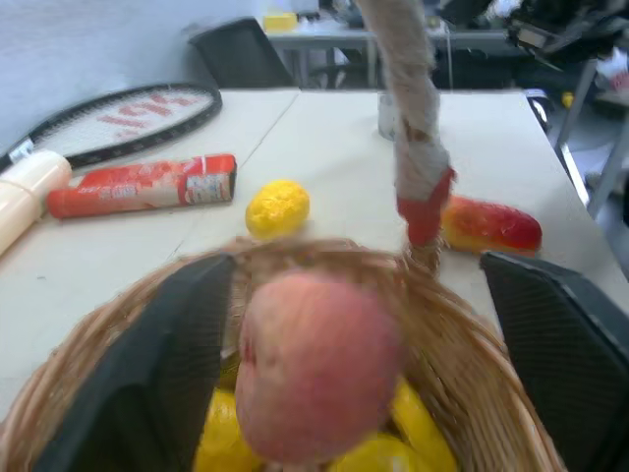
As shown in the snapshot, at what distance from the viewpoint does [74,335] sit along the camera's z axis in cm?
17.1

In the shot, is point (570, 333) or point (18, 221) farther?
point (18, 221)

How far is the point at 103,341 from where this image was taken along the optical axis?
18.1 cm

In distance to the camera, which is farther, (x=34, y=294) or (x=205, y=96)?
(x=205, y=96)

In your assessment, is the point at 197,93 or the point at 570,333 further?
the point at 197,93

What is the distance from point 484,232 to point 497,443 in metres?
0.211

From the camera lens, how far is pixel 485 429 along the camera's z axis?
0.173 meters

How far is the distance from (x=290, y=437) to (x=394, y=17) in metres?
0.119

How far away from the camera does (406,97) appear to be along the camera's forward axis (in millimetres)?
116

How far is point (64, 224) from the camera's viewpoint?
1.375 feet

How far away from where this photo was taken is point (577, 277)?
2.90 inches

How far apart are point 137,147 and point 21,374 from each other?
0.348 metres

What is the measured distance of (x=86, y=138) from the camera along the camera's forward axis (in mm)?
578

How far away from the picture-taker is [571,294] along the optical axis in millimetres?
70

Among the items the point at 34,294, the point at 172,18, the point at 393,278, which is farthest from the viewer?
the point at 172,18

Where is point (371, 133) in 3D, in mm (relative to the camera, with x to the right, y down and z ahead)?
(84, -151, 563)

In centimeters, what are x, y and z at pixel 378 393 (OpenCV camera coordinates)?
(1.9, 4.7, 11.7)

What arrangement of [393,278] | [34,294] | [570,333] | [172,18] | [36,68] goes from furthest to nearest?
[172,18] → [36,68] → [34,294] → [393,278] → [570,333]

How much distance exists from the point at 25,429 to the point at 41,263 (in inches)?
11.04

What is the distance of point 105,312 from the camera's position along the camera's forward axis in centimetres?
18.3

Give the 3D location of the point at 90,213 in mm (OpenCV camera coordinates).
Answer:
(-246, -26, 425)

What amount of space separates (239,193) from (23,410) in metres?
0.325

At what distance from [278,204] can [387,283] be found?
18.7 cm
